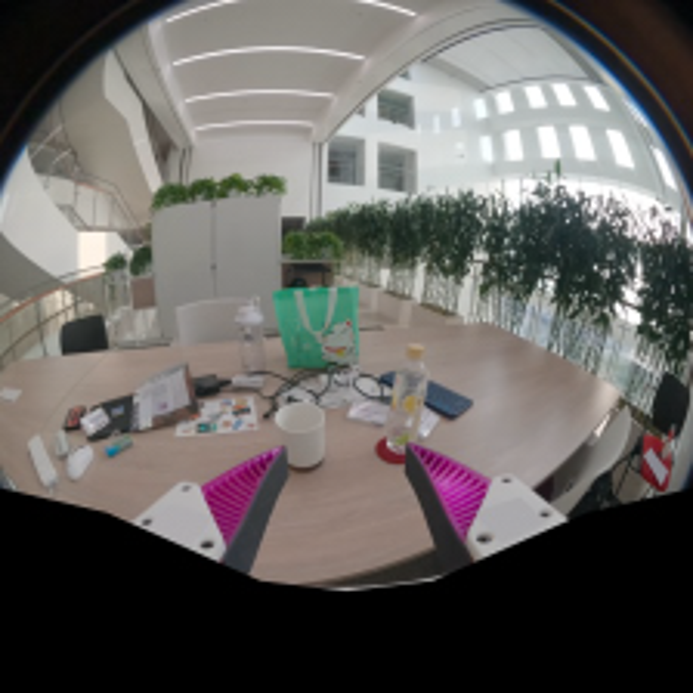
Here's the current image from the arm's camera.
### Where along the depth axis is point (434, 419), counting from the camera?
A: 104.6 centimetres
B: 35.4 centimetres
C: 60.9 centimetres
C

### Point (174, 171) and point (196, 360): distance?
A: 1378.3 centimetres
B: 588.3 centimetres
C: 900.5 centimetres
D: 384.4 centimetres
C

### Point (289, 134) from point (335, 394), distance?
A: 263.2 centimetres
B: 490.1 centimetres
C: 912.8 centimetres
C

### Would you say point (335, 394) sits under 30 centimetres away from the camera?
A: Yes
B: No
B

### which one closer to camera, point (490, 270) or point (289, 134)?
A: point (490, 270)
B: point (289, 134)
A

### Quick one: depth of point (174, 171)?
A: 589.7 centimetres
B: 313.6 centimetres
A

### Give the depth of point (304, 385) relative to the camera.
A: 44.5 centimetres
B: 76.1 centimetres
B

